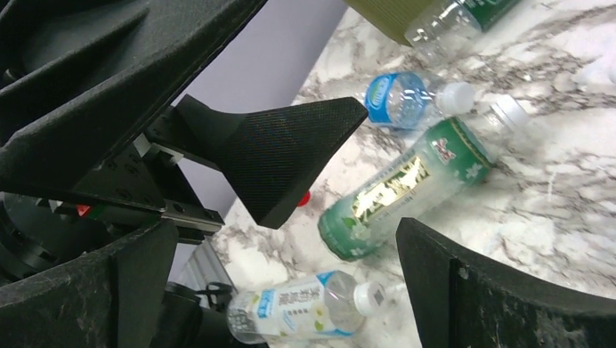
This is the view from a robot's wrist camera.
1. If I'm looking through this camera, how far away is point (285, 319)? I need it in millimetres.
393
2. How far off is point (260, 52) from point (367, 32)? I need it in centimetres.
21.7
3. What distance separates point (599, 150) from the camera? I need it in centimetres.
29.4
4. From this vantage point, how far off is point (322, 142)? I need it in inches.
7.3
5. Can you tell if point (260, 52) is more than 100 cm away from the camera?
No
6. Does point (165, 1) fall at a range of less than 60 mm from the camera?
No
